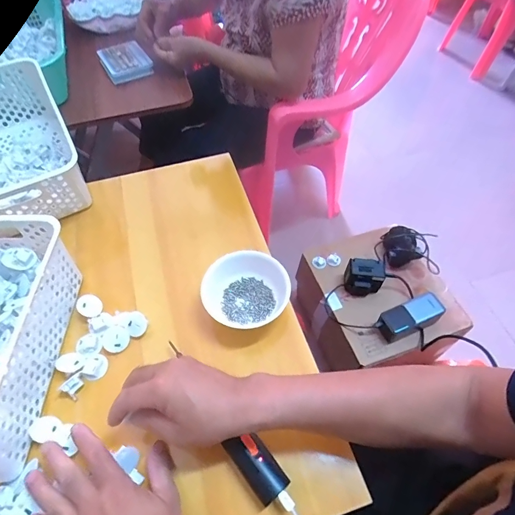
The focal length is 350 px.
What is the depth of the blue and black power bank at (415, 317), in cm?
75.0
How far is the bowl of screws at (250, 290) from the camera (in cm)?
48.9
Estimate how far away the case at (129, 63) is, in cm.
83.7
